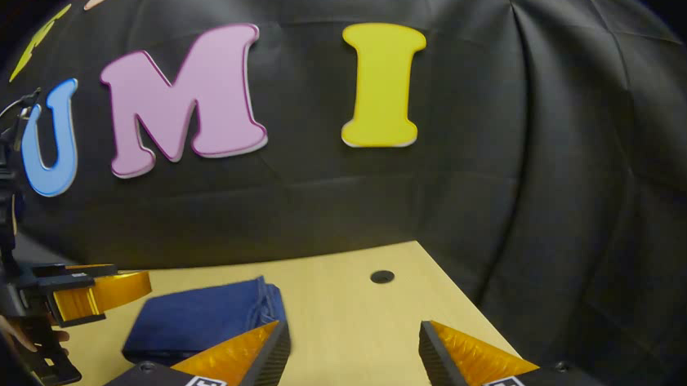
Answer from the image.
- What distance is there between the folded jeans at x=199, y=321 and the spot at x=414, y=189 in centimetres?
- Around 57.5 centimeters.
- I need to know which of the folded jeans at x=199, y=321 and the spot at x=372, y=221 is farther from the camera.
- That would be the spot at x=372, y=221.
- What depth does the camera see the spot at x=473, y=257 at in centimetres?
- I'd estimate 63.0 centimeters.
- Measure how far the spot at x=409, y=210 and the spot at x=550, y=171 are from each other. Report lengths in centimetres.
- Best guess: 36.3 centimeters.
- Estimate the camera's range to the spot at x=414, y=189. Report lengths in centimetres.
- The camera is 60.9 centimeters from the spot at x=414, y=189.
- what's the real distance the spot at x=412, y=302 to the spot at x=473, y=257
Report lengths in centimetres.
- I get 28.5 centimeters.
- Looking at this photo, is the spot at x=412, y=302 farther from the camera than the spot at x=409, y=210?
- No.
